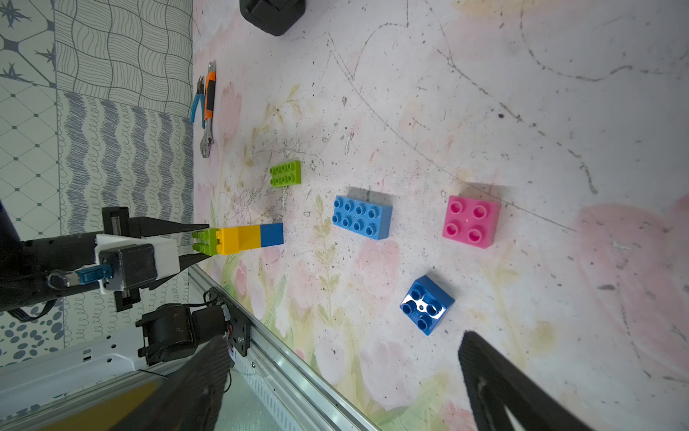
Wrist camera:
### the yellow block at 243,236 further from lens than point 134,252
Yes

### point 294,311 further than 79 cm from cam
No

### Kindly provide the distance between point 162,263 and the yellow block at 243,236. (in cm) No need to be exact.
12

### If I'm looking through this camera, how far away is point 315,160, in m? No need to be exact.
0.33

